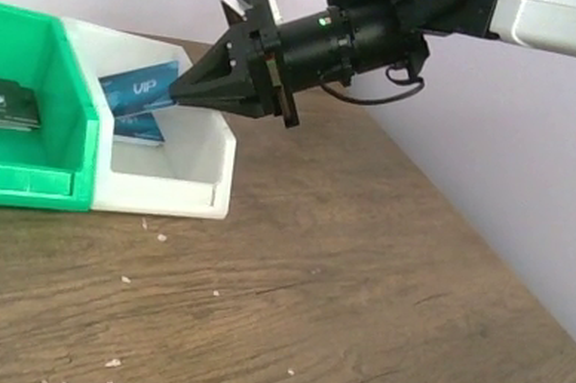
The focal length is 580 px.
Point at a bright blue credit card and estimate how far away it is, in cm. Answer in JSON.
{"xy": [138, 91], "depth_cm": 52.0}
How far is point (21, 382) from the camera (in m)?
0.344
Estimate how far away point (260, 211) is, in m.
0.576
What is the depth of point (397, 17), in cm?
44.2
